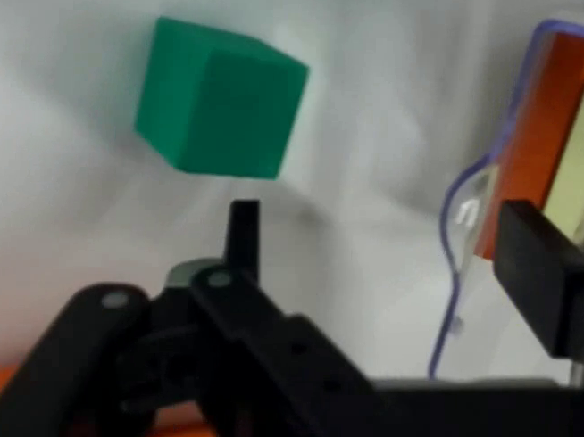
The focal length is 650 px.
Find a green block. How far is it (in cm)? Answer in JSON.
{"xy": [236, 109], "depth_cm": 14.7}
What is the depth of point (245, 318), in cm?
10.7
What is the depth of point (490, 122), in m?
0.24
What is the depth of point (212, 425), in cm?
11.8
